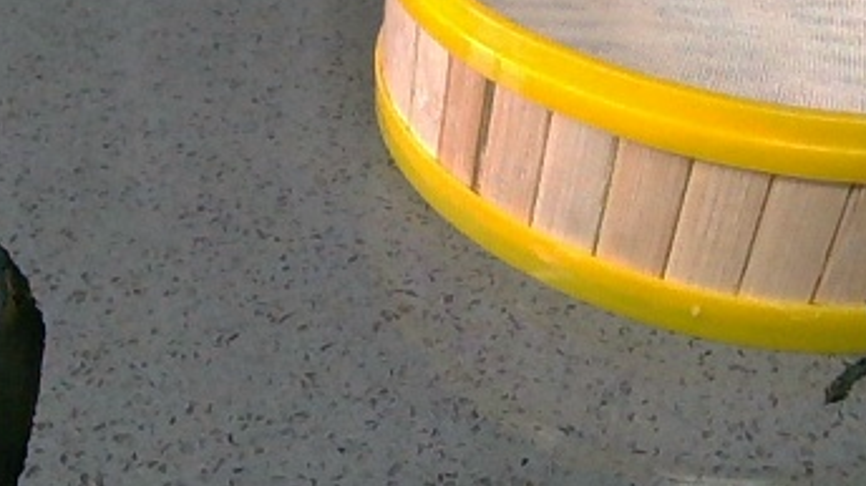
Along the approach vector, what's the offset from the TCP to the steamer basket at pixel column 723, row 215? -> 5 inches
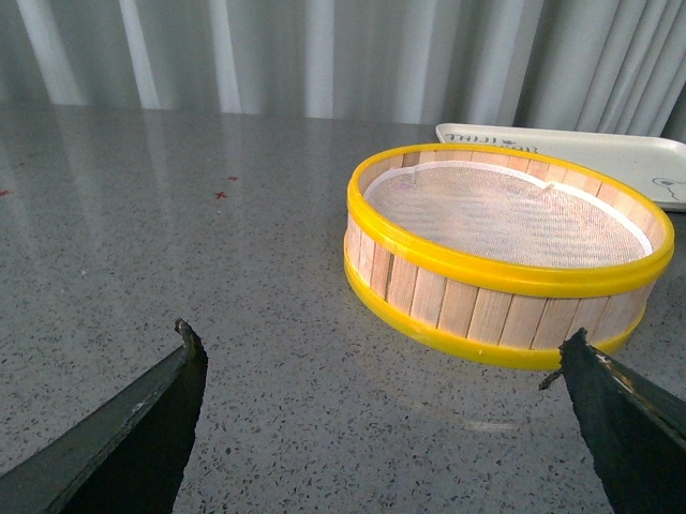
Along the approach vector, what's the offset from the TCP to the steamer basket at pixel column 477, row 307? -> 5 inches
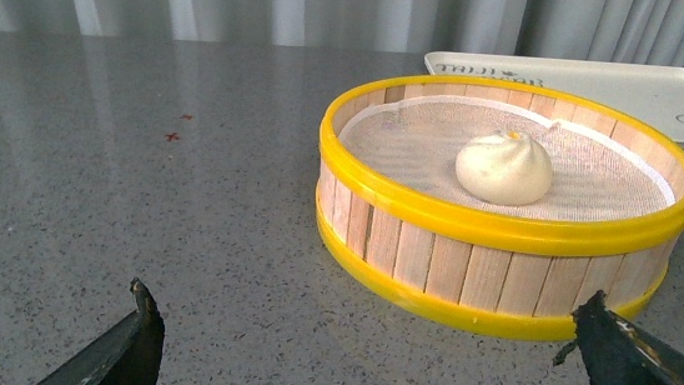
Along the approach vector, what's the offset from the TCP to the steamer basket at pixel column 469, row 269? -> 4 inches
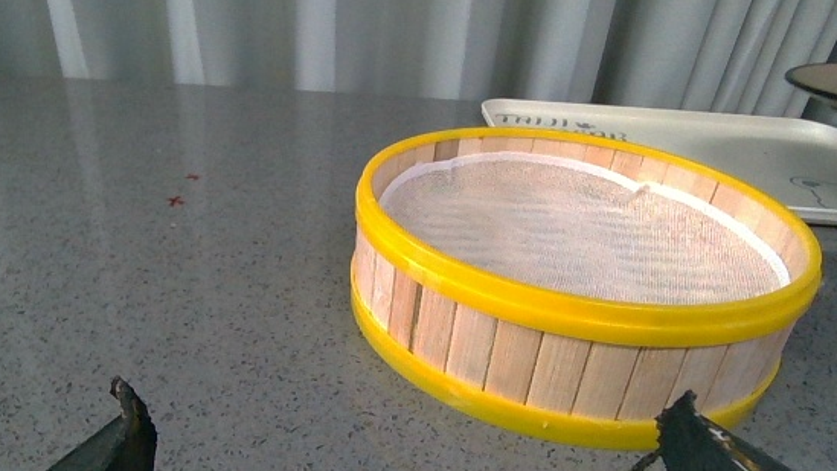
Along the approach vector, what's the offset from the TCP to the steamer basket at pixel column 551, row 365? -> 4 inches
